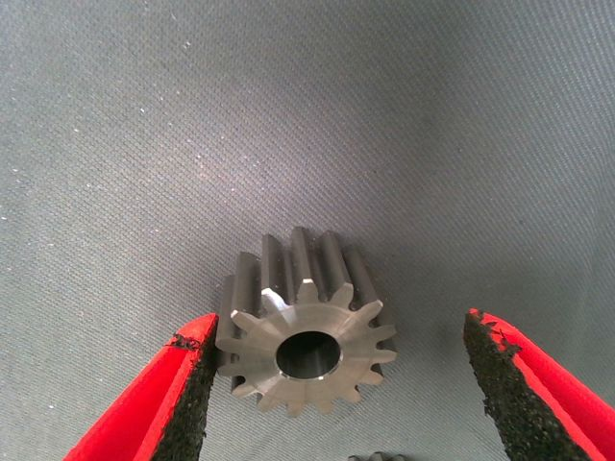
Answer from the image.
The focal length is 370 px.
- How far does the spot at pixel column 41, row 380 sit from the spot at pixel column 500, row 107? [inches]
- 5.9 in.
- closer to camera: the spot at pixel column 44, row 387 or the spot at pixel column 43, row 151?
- The spot at pixel column 43, row 151.
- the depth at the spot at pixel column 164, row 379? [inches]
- 2.7 in.
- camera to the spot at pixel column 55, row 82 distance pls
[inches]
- 3.0 in.
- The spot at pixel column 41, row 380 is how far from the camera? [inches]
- 4.3 in.
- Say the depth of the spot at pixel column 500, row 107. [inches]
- 3.5 in.
